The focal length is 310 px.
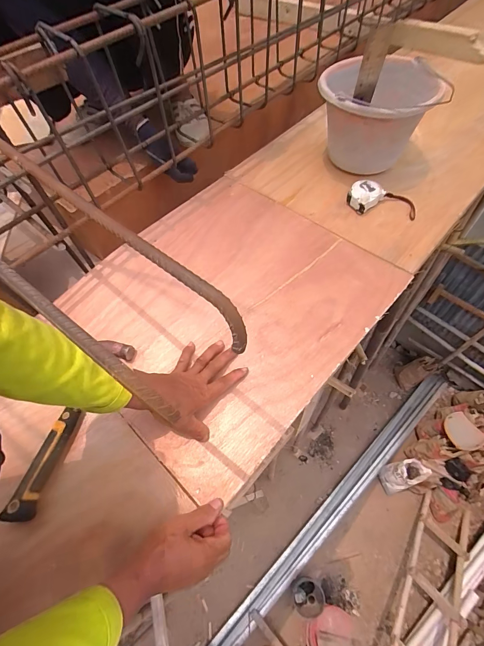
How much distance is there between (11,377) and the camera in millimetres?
299

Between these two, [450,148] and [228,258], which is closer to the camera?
[228,258]

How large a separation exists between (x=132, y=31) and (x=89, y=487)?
689 millimetres

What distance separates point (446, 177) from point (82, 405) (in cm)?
89.0

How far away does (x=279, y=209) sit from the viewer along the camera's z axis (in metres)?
0.72

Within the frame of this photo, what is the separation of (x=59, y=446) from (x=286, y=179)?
0.73m

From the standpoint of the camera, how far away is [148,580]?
1.117 feet

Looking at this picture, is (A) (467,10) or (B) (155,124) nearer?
(B) (155,124)

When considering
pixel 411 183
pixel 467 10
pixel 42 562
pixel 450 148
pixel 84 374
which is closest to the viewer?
pixel 84 374

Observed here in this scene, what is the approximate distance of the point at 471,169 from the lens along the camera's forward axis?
75.4cm

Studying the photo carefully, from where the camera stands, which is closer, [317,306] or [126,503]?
[126,503]

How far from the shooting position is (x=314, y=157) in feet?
2.68

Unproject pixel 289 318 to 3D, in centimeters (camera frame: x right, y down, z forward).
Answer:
(8.5, -0.8, 55.8)

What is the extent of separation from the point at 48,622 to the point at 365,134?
86.4 cm

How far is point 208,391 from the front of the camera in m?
0.47

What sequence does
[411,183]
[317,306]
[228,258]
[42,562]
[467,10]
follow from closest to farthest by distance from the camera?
[42,562]
[317,306]
[228,258]
[411,183]
[467,10]

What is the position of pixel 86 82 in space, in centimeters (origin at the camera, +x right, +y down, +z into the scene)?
(-36.3, -56.0, 73.2)

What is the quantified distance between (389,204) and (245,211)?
32.3cm

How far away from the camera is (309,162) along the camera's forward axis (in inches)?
31.77

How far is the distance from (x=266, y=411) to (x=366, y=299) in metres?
0.28

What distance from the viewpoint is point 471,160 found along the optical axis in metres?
0.78

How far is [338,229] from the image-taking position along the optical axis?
68.2 cm

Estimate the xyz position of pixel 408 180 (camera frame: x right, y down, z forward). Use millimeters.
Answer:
(394, -337, 744)
